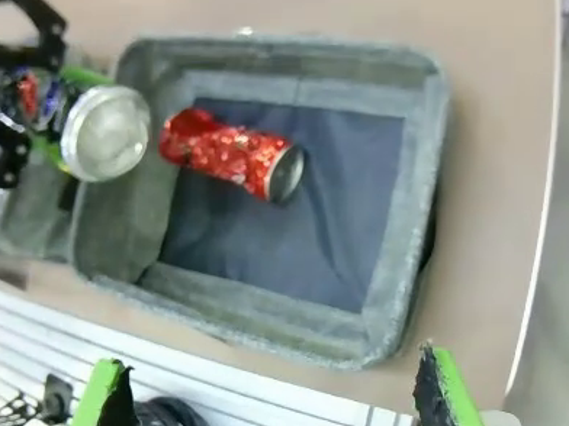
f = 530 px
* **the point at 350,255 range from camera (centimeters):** 41.4
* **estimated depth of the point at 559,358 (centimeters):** 107.1
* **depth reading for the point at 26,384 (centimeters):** 72.9
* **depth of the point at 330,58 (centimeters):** 38.7
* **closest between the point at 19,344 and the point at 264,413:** point at 264,413
